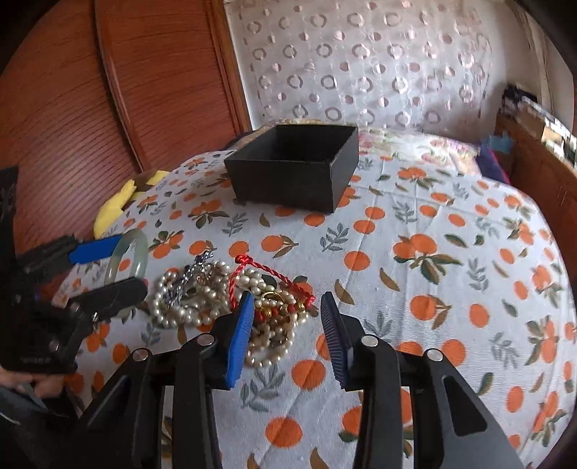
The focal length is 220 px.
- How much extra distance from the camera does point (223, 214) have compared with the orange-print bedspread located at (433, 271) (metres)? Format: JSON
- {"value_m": 0.106}
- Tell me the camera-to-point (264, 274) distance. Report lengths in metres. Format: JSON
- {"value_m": 0.185}
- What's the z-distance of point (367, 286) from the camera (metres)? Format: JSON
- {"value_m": 0.159}
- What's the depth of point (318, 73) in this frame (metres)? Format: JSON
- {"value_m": 1.573}
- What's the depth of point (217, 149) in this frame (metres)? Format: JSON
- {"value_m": 1.172}
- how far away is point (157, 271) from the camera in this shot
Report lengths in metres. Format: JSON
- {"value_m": 0.209}
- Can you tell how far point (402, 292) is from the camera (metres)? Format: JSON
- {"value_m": 0.149}
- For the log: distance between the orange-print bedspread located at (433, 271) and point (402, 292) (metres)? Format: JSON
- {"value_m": 0.038}
